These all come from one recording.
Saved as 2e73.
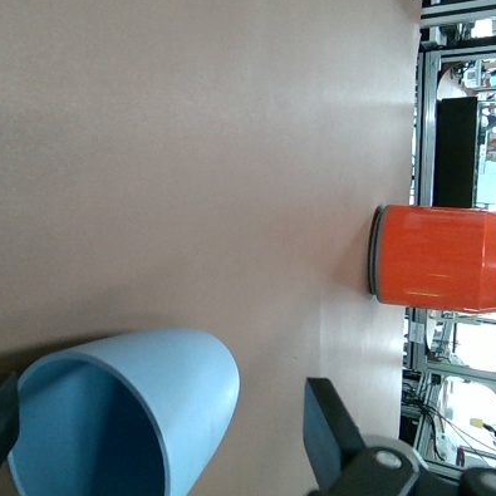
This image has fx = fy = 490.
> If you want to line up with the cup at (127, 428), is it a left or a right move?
left
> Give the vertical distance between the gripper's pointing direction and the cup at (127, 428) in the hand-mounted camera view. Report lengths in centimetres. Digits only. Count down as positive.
4.2
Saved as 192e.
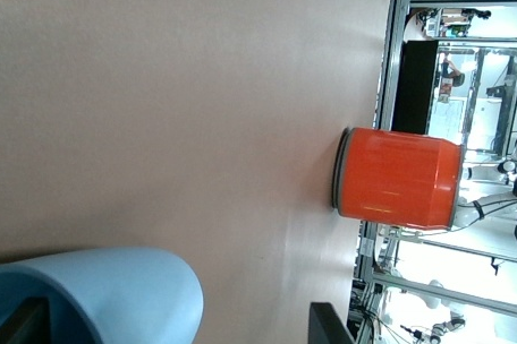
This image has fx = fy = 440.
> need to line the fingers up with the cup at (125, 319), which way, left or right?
left
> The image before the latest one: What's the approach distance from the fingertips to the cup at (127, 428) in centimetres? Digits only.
6.2
